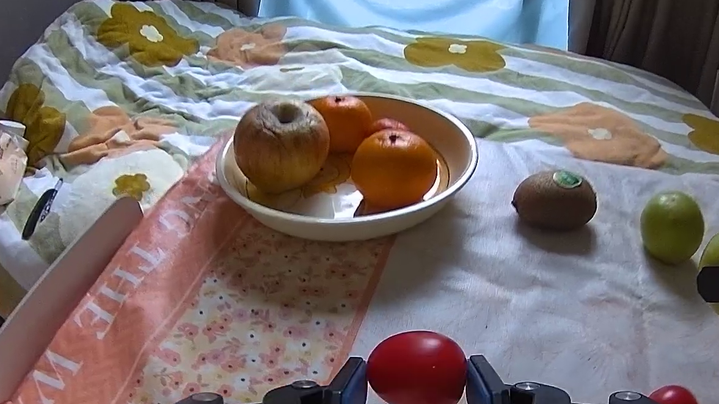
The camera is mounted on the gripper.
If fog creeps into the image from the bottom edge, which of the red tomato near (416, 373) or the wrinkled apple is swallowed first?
the red tomato
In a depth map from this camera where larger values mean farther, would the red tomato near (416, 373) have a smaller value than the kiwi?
yes
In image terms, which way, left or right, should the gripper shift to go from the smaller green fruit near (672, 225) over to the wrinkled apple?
left
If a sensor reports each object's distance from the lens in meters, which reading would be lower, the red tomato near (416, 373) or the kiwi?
the red tomato
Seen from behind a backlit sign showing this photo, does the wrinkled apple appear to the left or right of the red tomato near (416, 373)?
right
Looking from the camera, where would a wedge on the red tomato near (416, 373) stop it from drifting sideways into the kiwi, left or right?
right
